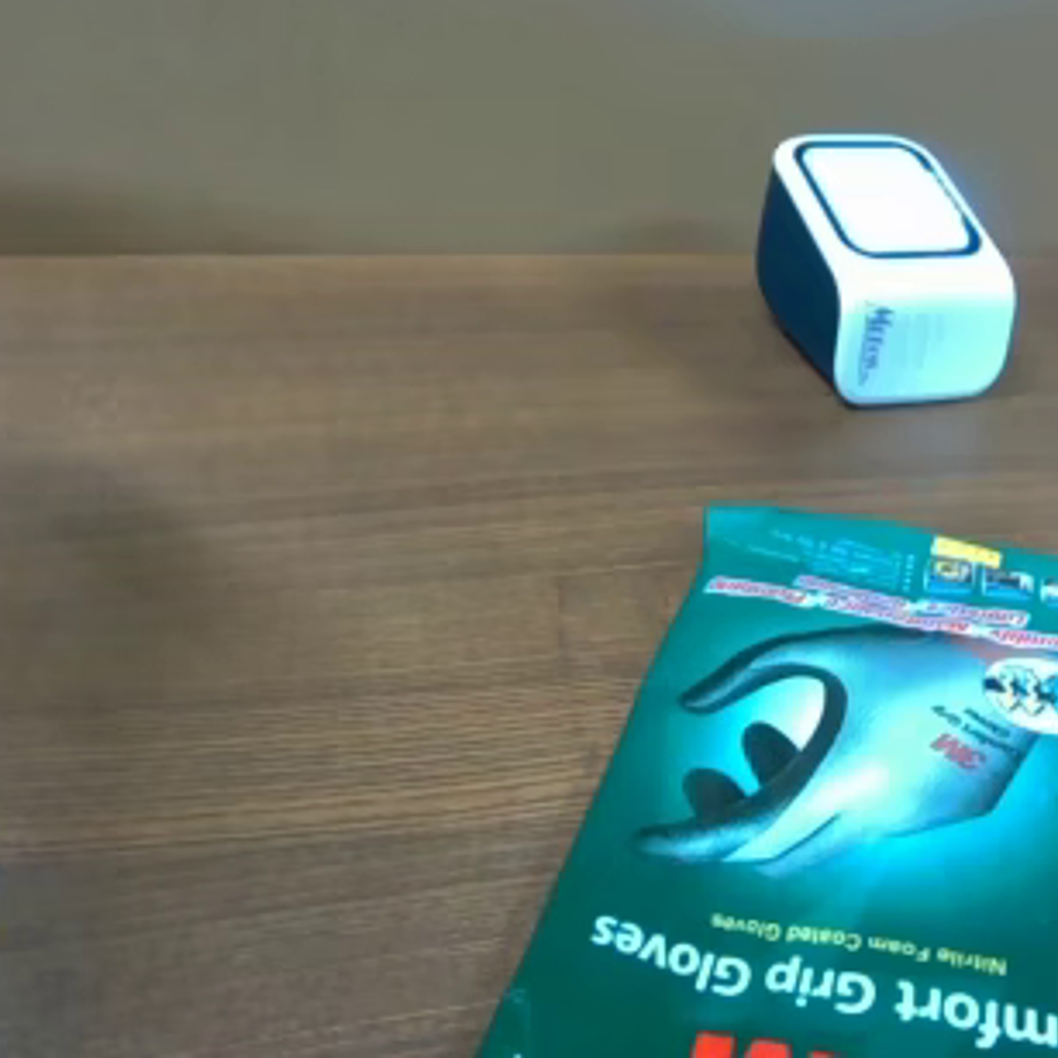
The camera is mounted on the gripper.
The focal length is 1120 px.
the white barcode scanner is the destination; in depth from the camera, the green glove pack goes farther
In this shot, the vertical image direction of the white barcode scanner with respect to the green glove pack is up.
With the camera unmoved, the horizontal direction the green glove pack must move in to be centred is left.
